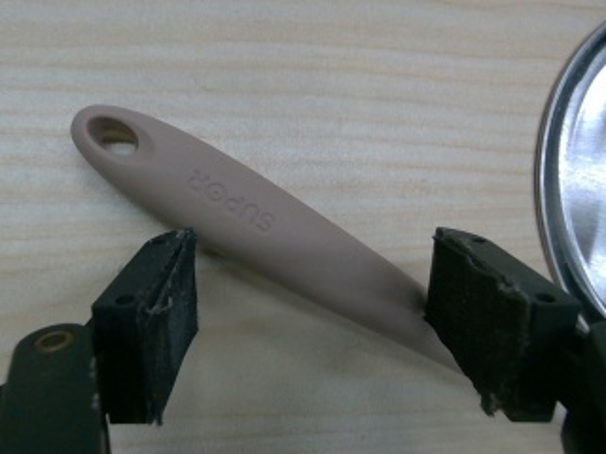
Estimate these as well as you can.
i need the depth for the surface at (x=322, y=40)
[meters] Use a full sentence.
The z-distance from the camera to the surface at (x=322, y=40) is 0.129 m.
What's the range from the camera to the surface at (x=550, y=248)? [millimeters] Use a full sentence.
In this image, the depth of the surface at (x=550, y=248) is roughly 147 mm.
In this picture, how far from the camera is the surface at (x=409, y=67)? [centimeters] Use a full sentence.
The surface at (x=409, y=67) sits 13.6 cm from the camera.
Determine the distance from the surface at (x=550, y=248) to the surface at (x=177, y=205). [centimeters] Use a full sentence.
The direct distance between the surface at (x=550, y=248) and the surface at (x=177, y=205) works out to 12.8 cm.
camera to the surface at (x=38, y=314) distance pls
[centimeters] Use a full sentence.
Seen from the camera, the surface at (x=38, y=314) lies at a depth of 10.5 cm.
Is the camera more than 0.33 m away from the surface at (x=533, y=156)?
No
